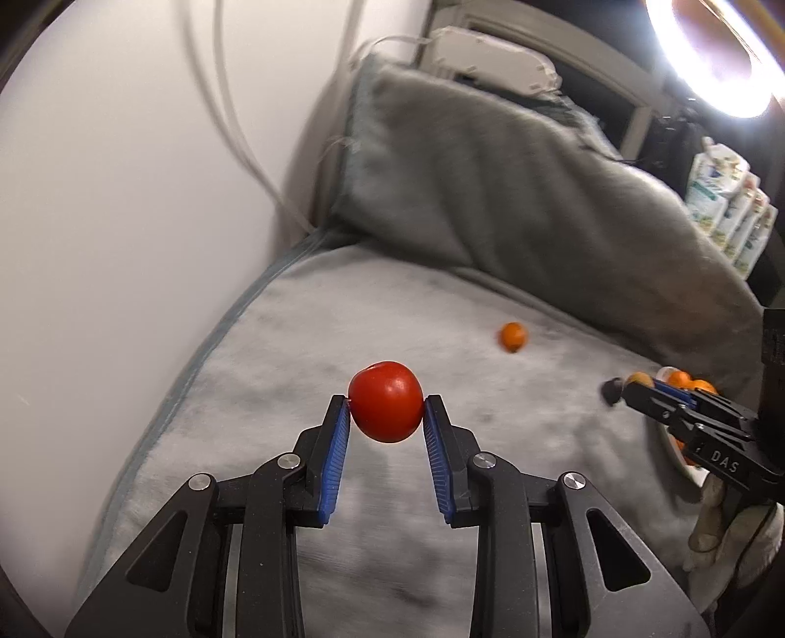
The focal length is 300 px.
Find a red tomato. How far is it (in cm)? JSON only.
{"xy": [385, 393], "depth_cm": 10.8}
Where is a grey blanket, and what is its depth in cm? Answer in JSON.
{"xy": [385, 570], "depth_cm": 11.7}
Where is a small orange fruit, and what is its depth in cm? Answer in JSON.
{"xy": [513, 335], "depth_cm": 25.4}
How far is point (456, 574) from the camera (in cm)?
11.9
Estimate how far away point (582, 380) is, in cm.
25.1
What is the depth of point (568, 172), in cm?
21.8
